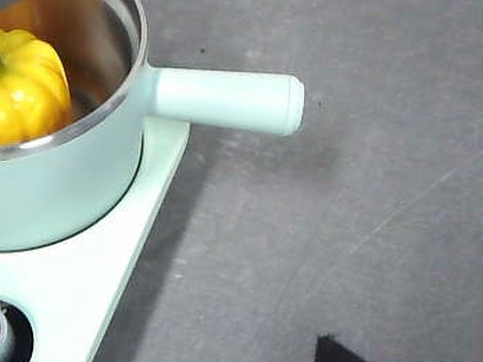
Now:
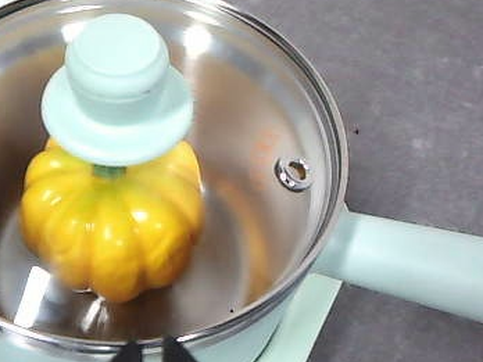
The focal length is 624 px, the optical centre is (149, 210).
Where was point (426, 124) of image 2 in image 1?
[256, 39]
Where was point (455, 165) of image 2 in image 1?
[279, 66]
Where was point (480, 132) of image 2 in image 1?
[297, 40]
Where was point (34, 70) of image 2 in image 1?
out of view
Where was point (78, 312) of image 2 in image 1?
out of view
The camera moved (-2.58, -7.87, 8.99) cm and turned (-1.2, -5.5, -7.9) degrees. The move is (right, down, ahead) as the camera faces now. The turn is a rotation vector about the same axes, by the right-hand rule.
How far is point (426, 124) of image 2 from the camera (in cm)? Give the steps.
Match in image 1: (256, 39)
Lens distortion: small
Corrected for the turn = (256, 39) rotated by (1.2, 5.5, 7.9) degrees = (344, 42)
Parallax in x = 344 - 426 = -82 px
Pixels from centre = 344 - 149 = 195 px
Depth = (focal length * move right - pixels from centre * move ahead) / parallax = (624 * (-2.58) - 195 * 8.99) / (-82) = (-1609.92 - 1753.05) / (-82) = -3362.97 / (-82) = 41.0 cm
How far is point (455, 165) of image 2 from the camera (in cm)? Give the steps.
Match in image 1: (279, 66)
Lens distortion: small
Corrected for the turn = (279, 66) rotated by (1.2, 5.5, 7.9) degrees = (364, 72)
Parallax in y = 72 - 165 = -93 px
Pixels from centre = 72 - 210 = -138 px
Depth = (focal length * move down - pixels from centre * move ahead) / parallax = (624 * (-7.87) - (-138) * 8.99) / (-93) = (-4910.88 - (-1240.62)) / (-93) = -3670.26 / (-93) = 39.5 cm
